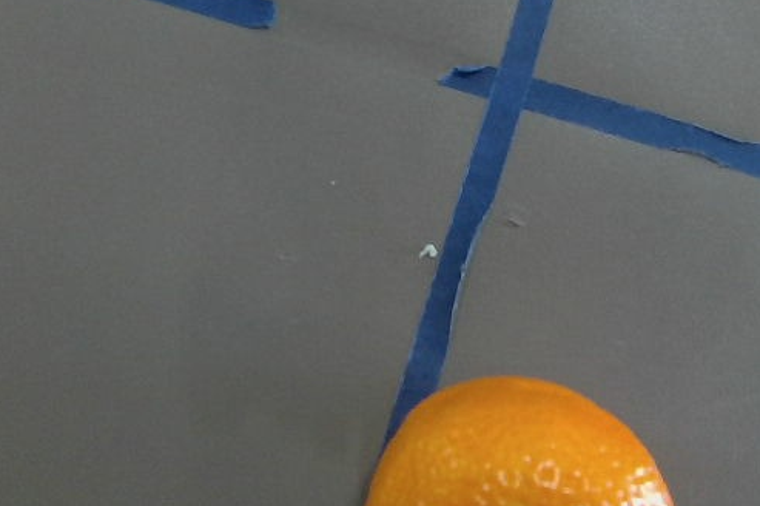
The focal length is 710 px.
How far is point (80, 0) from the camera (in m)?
0.21
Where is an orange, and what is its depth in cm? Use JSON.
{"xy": [498, 449], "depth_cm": 14.8}
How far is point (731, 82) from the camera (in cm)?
21.1
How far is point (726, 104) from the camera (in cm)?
20.9
